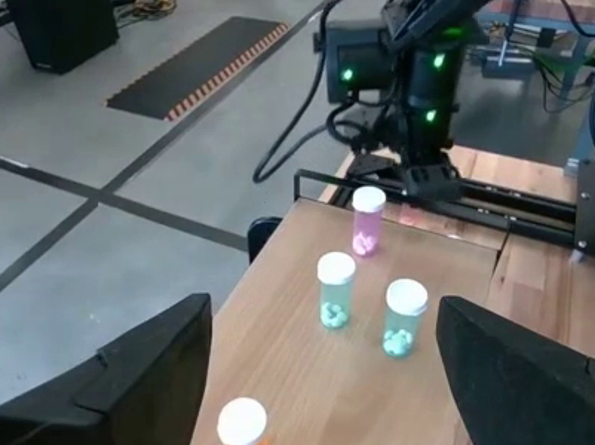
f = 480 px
end effector to the orange medicine bottle at (244, 417) axial (mm): 115
pre-approach gripper alignment for the orange medicine bottle at (244, 417) (mm; count right and up as positive): (-36, -127)
the pink bottle at (368, 195) z-depth (mm): 398
sideways offset of the pink bottle at (368, 195) from fingertips (mm; positive means right): 53
